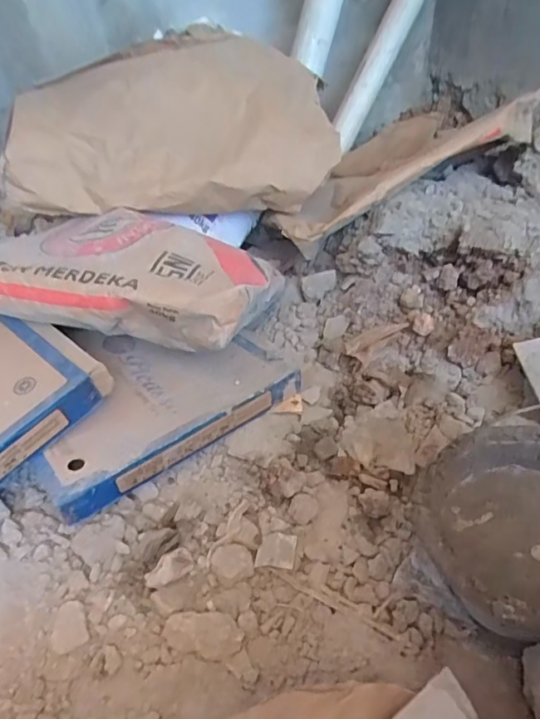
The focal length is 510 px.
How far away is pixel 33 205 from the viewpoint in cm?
100.9

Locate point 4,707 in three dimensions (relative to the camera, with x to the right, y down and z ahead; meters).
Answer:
(-0.297, 0.390, 0.558)

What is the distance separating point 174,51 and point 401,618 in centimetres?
111.0

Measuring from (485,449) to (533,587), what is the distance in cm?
16.4

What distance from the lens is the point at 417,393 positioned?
0.867 meters

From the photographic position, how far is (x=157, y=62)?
105.0 cm

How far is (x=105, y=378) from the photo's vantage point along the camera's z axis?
750mm

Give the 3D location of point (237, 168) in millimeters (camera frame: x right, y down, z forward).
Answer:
(-61, -357, 994)

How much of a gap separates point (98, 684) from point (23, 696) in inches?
3.36

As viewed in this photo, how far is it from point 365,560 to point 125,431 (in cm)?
39.2

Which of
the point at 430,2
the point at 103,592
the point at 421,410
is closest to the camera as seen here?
the point at 103,592

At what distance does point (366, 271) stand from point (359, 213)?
0.114 m

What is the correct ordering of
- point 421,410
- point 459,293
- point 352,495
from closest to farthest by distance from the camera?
1. point 352,495
2. point 421,410
3. point 459,293

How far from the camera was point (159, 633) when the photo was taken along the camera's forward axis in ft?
1.982

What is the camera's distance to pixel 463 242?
3.004 ft

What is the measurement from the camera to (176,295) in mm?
724

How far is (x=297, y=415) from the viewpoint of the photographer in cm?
84.6

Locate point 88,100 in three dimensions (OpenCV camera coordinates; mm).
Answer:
(-354, -504, 1044)

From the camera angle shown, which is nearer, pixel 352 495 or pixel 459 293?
pixel 352 495

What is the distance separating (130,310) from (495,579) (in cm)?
57.7

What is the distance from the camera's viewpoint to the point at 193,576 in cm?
64.8

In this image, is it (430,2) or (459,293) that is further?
(430,2)

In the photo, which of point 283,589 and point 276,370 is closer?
point 283,589
